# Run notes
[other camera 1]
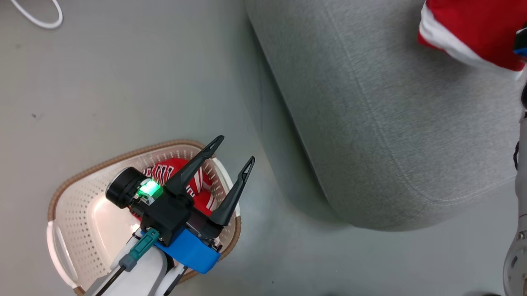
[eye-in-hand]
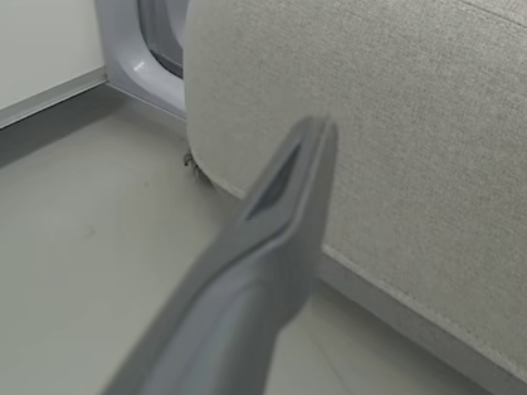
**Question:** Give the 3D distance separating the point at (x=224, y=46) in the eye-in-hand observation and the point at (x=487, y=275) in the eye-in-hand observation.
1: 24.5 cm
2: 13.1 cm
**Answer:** 1

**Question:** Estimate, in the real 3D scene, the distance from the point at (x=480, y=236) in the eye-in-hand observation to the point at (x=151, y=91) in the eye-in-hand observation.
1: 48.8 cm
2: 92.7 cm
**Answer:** 1

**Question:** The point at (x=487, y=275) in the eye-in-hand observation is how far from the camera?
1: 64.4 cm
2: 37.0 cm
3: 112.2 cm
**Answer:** 2

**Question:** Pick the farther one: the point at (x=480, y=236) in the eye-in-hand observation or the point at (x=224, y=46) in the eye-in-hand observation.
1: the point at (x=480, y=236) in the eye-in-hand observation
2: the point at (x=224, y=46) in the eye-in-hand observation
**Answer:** 2

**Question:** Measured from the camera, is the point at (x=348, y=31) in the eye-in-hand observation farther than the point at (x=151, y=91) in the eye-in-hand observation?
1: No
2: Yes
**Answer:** 1

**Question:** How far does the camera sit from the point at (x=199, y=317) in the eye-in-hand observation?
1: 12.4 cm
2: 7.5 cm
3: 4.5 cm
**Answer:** 2

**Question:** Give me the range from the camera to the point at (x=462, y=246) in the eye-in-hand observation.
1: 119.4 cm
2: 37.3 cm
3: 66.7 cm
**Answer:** 2

